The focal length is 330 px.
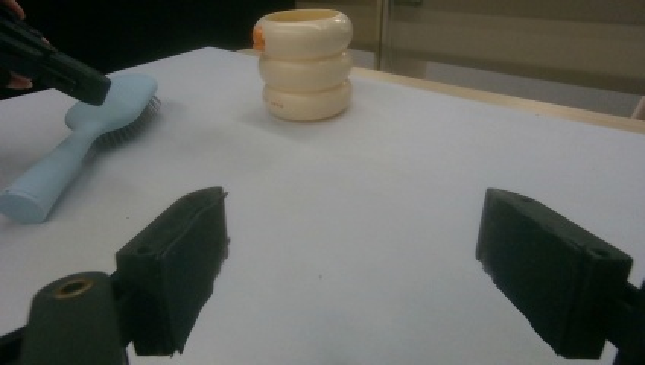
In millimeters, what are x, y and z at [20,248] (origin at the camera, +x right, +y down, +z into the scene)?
(-205, 45, 224)

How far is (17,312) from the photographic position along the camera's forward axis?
0.18 meters

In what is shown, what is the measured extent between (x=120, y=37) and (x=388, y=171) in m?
0.93

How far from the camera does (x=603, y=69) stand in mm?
1323

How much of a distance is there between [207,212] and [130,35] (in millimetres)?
1034

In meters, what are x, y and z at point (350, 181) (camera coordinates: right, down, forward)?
(0.023, 0.000, 0.273)

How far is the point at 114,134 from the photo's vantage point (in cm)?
35.1

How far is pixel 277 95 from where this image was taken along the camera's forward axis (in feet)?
1.16

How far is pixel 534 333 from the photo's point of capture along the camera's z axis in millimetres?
163

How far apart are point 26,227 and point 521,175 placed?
1.258ft

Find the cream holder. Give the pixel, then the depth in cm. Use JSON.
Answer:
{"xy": [305, 64], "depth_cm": 32.6}

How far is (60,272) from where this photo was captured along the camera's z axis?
205mm

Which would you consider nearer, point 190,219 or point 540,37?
point 190,219

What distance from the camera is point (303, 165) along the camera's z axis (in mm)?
294

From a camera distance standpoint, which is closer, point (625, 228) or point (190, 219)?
point (190, 219)

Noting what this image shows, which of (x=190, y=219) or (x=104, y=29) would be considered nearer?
(x=190, y=219)

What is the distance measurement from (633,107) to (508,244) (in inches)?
69.39

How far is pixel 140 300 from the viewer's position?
0.209ft

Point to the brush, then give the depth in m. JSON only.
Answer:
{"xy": [69, 160], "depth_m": 0.274}
